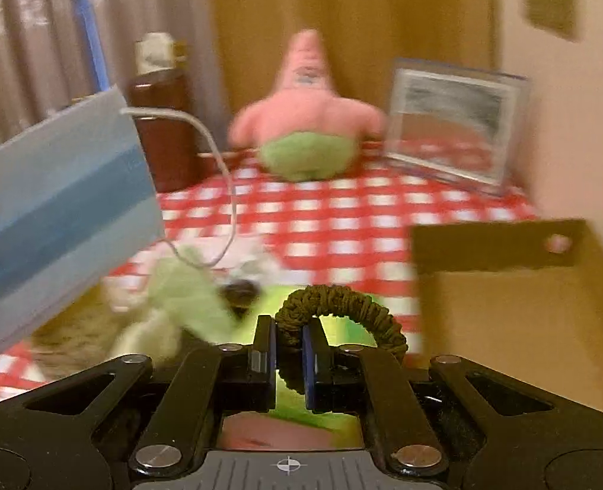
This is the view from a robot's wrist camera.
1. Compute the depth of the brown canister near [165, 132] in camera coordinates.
67.5 centimetres.
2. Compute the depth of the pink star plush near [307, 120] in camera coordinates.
63.2 centimetres.
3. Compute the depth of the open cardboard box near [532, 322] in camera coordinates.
39.1 centimetres.
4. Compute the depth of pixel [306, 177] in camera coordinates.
68.9 centimetres.
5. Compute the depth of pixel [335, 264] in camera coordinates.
51.5 centimetres.
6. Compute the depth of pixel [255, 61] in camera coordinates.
73.3 centimetres.
